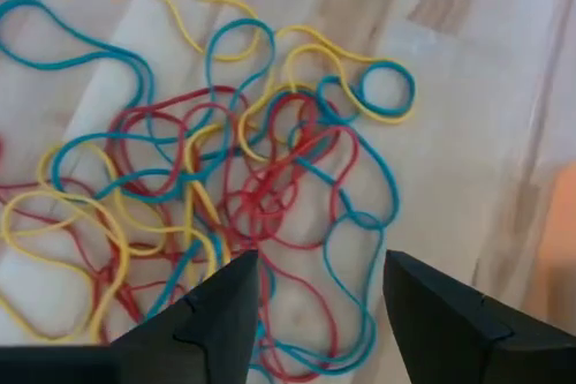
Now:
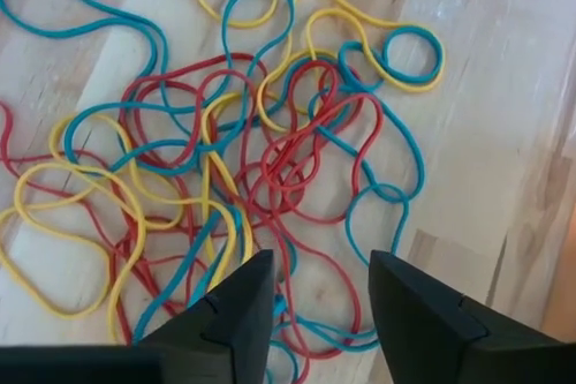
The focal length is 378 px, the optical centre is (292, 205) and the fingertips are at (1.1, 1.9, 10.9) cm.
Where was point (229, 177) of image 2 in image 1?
[211, 205]
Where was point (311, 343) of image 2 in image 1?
[289, 366]
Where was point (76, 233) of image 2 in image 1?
[61, 259]
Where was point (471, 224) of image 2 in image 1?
[444, 249]
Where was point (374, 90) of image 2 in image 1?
[351, 122]
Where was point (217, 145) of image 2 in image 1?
[199, 175]
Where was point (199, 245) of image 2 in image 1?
[181, 270]
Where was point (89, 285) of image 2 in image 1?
[72, 310]
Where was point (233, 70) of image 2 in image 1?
[215, 103]
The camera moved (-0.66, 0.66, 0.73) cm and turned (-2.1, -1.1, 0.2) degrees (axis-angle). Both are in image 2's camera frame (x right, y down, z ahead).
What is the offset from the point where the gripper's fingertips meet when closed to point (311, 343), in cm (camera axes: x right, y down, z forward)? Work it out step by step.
Same point in image 1: (289, 366)
Lens distortion: small
Corrected for the turn = (289, 366) rotated by (2.1, 1.1, -0.2) degrees = (297, 350)
Disparity in x = 297 − 311 = -14 px
Pixels from centre = 297 − 292 = 5 px
Depth = (focal length × move right − pixels from centre × move ahead) / disparity = (378 × (-0.66) − 5 × 0.73) / (-14) = (-249.48 − 3.65) / (-14) = -253.13 / (-14) = 18.1 cm
Right of the camera = (x − centre x) × depth / focal length = (311 − 292) × 18.1 / 378 = 0.9 cm
Down from the camera = (y − centre y) × depth / focal length = (343 − 205) × 18.1 / 378 = 6.6 cm
From the fingertips = (right, down, depth) − fingertips = (0.9, 6.6, 18.1) − (1.1, 1.9, 10.9) = (-0.2, 4.7, 7.2) cm
Between the fingers? no
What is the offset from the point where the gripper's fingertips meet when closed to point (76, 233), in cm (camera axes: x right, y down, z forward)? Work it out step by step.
Same point in image 1: (61, 259)
Lens distortion: small
Corrected for the turn = (61, 259) rotated by (2.1, 1.1, -0.2) degrees = (72, 245)
Disparity in y = 245 − 233 = 12 px
Pixels from centre = 245 − 205 = 40 px
Depth = (focal length × move down − pixels from centre × move ahead) / disparity = (378 × 0.66 − 40 × 0.73) / 12 = (249.48 − 29.2) / 12 = 220.28 / 12 = 18.4 cm
Right of the camera ≈ -10.7 cm
Down from the camera ≈ 1.4 cm
From the fingertips = (right, down, depth) − fingertips = (-10.7, 1.4, 18.4) − (1.1, 1.9, 10.9) = (-11.8, -0.5, 7.5) cm
Between the fingers? no
